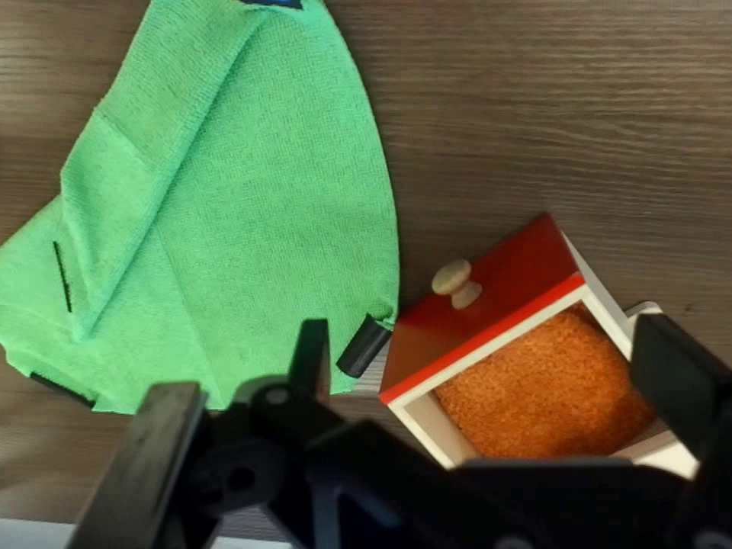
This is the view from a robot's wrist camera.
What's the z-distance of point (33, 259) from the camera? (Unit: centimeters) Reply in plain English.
About 36.4 cm from the camera.
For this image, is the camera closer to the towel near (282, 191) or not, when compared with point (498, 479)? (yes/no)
no
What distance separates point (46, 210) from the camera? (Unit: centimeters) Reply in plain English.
Approximately 34.8 cm.
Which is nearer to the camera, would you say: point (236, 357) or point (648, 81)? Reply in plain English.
Point (648, 81), I think.
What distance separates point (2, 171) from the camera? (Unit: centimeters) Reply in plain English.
The camera is 35.0 cm from point (2, 171).
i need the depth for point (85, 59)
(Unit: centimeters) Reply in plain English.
Around 31.1 cm.
